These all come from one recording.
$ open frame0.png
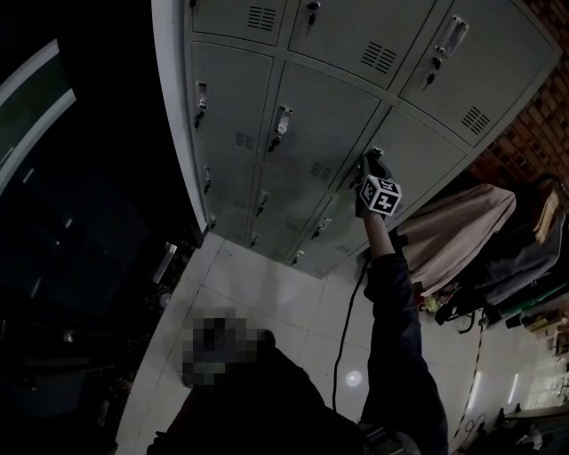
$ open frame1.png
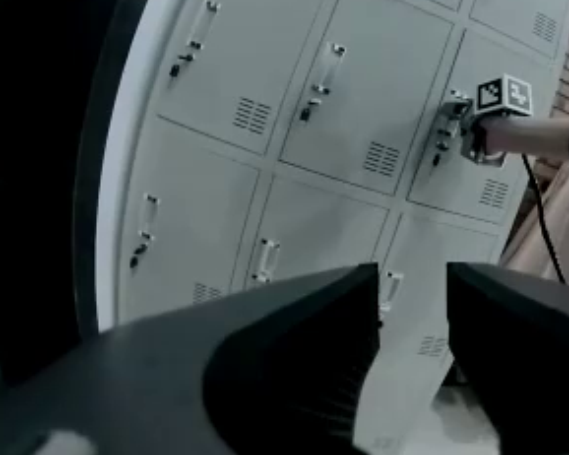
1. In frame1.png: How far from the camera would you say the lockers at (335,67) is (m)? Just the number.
0.551
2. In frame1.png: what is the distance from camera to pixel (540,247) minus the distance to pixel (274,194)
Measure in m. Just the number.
0.114
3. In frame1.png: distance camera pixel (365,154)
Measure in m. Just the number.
0.605
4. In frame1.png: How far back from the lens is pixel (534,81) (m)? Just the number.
0.457
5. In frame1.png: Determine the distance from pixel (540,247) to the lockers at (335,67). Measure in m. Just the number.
0.905
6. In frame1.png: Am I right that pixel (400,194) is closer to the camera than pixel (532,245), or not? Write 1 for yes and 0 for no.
1
